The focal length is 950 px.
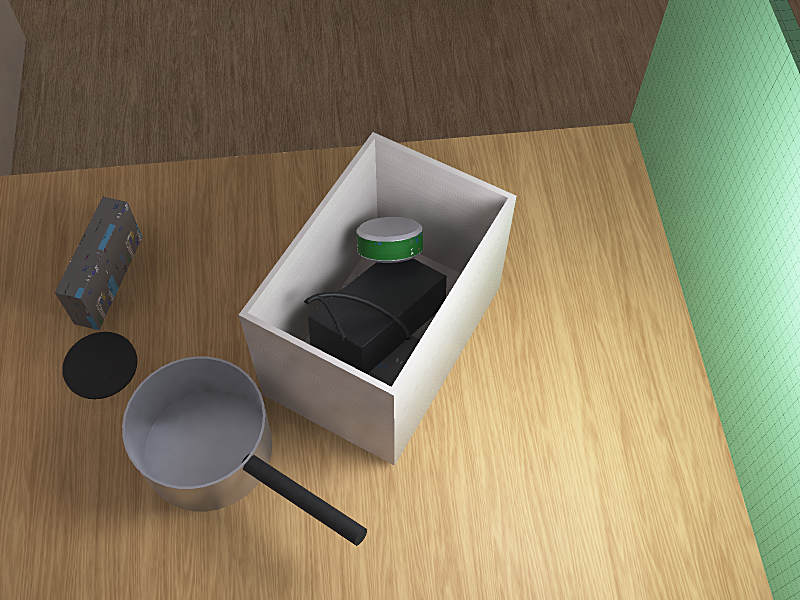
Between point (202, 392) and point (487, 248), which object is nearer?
point (487, 248)

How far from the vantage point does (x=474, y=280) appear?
1145 millimetres

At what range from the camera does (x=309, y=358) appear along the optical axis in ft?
3.48

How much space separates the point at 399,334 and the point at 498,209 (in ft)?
0.65

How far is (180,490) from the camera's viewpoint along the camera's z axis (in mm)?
1102

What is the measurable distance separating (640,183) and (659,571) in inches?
22.75

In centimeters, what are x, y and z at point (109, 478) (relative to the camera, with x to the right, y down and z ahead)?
(-36.6, 22.5, 120.1)

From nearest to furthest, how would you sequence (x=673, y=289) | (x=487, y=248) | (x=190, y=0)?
(x=487, y=248)
(x=673, y=289)
(x=190, y=0)

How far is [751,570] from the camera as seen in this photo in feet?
3.76

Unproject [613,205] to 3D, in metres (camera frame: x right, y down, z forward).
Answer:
(0.316, -0.140, 1.410)

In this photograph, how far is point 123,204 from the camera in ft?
4.26

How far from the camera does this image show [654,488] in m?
1.20

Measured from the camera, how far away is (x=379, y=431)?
1136mm

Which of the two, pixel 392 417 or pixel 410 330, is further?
pixel 410 330

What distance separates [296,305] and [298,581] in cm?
33.6

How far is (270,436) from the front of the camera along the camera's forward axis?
1.20 m

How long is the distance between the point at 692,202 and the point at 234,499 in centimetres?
70.8
